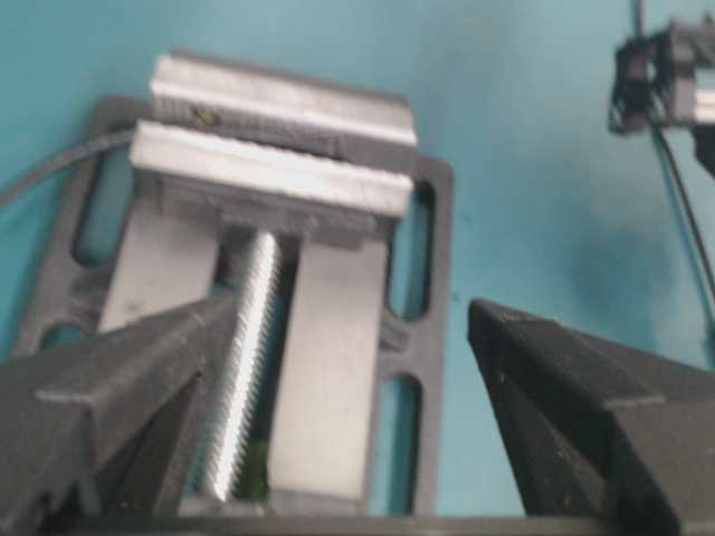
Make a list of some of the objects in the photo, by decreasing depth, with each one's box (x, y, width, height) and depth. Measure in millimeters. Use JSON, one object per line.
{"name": "black cable", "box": [651, 124, 64, 181], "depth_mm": 363}
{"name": "black cable", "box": [0, 128, 134, 82], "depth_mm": 265}

